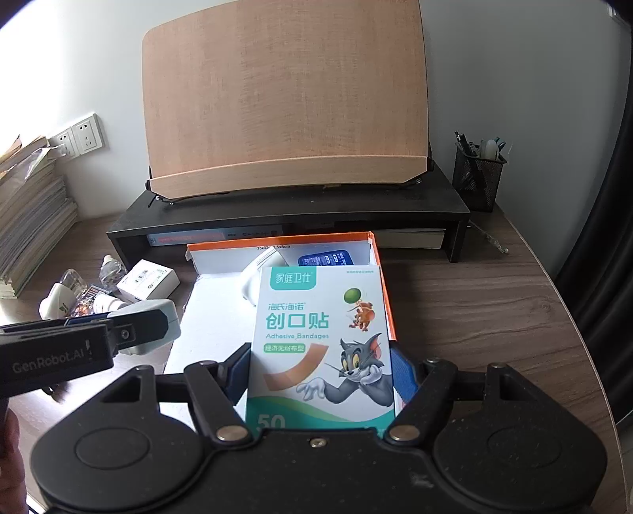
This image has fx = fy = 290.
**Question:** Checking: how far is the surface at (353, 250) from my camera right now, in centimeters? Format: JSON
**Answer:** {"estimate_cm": 34.0}

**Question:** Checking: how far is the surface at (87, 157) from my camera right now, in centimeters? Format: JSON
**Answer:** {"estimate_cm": 47.5}

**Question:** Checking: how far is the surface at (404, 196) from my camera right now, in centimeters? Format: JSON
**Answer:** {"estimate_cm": 33.6}

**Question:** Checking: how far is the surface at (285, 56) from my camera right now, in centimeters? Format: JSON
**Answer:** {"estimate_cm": 28.7}

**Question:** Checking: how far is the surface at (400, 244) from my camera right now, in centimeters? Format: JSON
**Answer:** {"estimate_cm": 37.1}

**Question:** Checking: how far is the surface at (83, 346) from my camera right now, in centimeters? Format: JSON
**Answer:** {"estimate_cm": 8.7}

